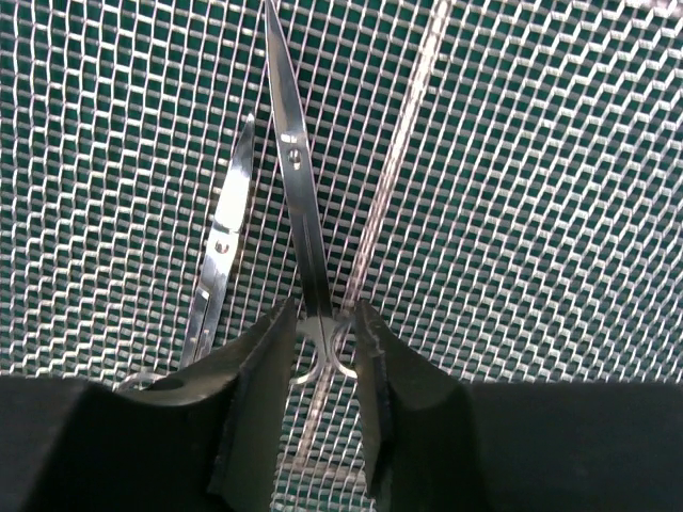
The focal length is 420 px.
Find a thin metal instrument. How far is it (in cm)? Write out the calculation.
Position in the image: (224, 235)
Edge pixels: (208, 239), (237, 246)
Apparent size = sqrt((237 - 208)^2 + (246 - 239)^2) = 30 px
True size ≈ 1.1 cm
Distance from the camera = focal length * true size / apparent size = 420 * 1.1 / 30 = 15.4 cm
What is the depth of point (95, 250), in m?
0.152
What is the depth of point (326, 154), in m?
0.141
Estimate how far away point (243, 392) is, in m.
0.079
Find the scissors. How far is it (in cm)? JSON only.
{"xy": [321, 328], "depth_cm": 16.4}
